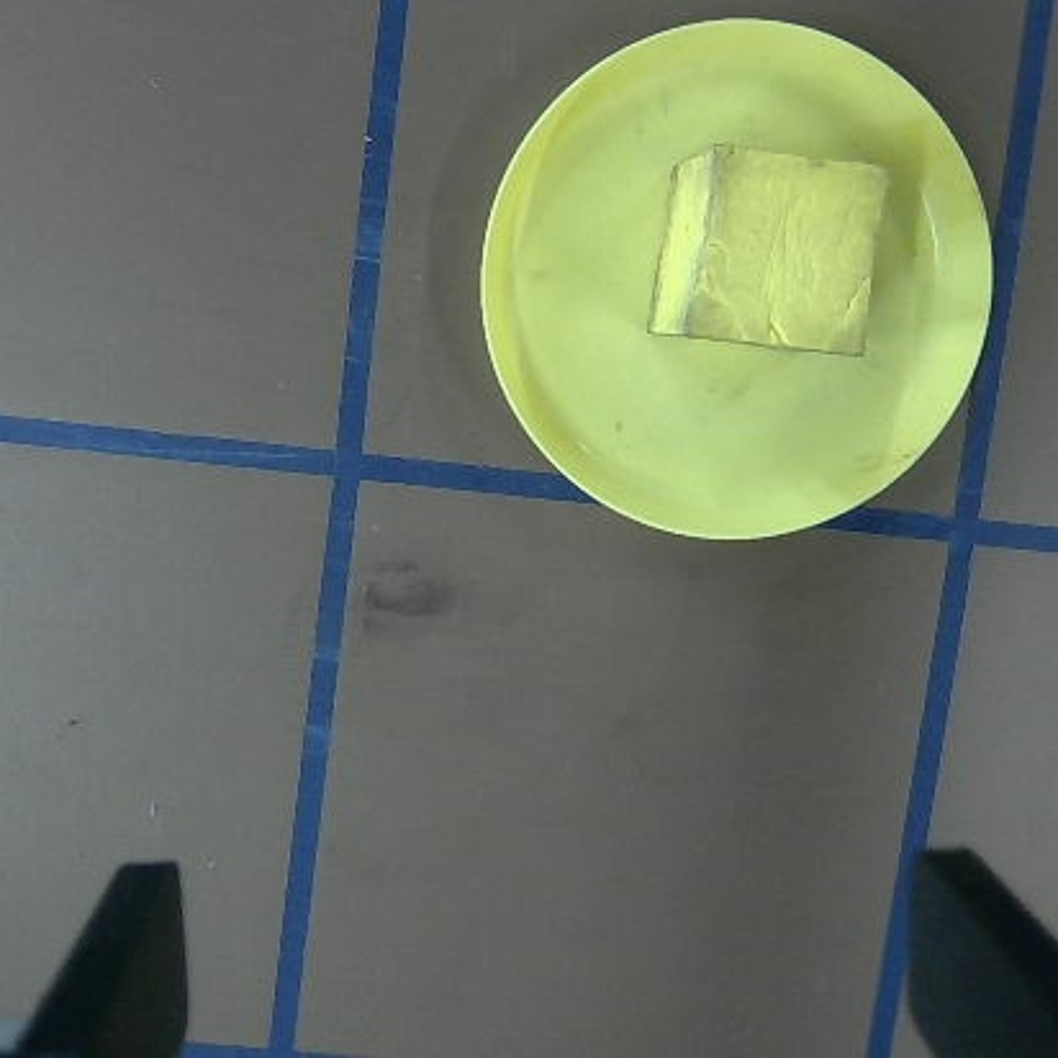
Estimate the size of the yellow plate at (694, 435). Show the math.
Real size ~ 18.4 cm
Edge pixels: (737, 21), (737, 537)
Apparent size = 537 - 21 = 516 px
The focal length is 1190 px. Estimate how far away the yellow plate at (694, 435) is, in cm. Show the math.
Distance = focal length * real size / apparent size = 1190 * 18.4 / 516 = 42.4 cm
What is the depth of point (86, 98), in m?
0.426
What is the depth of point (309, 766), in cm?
45.4
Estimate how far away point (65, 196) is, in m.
0.429
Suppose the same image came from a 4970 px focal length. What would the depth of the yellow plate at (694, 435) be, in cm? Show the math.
Distance = focal length * real size / apparent size = 4970 * 18.4 / 516 = 177.2 cm
